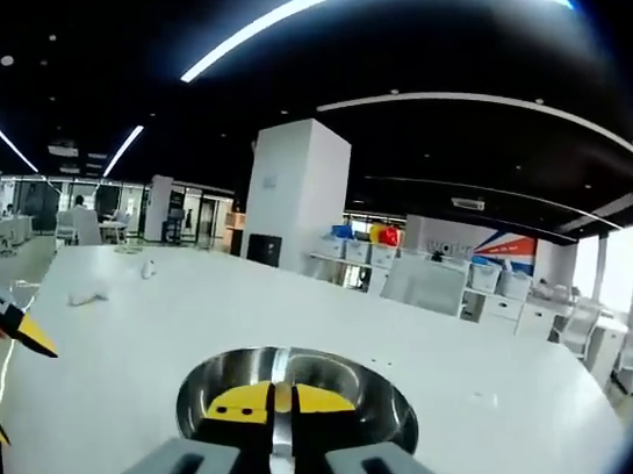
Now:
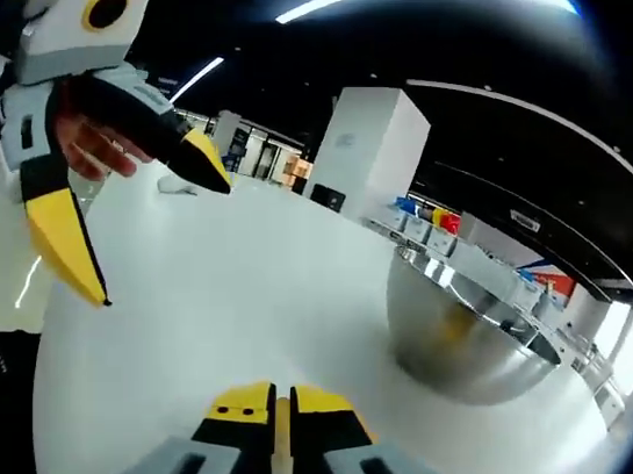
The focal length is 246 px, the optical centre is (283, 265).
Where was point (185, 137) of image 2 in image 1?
[18, 328]
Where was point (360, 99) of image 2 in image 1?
[277, 138]
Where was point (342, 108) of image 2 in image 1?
[261, 151]
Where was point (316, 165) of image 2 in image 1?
[248, 214]
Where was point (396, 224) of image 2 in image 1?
[337, 253]
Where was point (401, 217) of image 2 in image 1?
[340, 245]
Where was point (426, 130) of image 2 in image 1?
[348, 151]
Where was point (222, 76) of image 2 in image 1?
[145, 143]
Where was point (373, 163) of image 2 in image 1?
[300, 199]
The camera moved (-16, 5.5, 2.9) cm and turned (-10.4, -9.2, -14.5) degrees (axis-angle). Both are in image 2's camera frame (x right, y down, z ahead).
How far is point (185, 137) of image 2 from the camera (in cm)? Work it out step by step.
In image 1: (18, 328)
Lens distortion: too large to triangulate
Estimated depth ≈ 13.0 cm
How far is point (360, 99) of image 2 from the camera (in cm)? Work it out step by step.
In image 1: (277, 138)
Lens distortion: too large to triangulate
Estimated depth ≈ 268.3 cm
